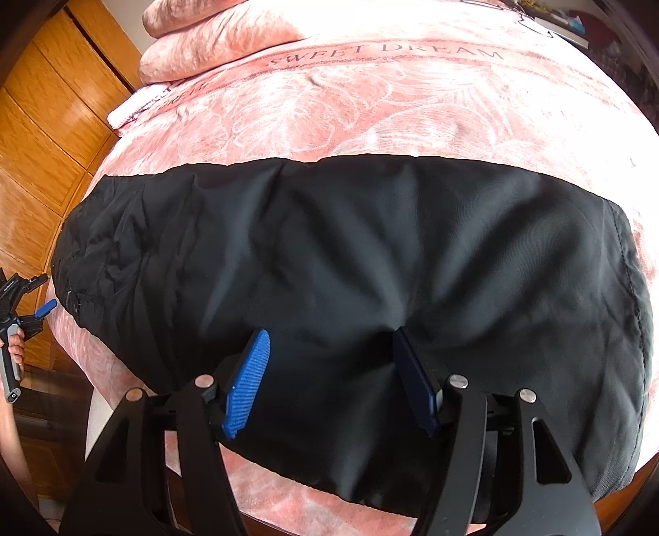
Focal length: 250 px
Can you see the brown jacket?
No
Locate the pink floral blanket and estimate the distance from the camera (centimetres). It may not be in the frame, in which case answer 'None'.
(349, 106), 23 cm
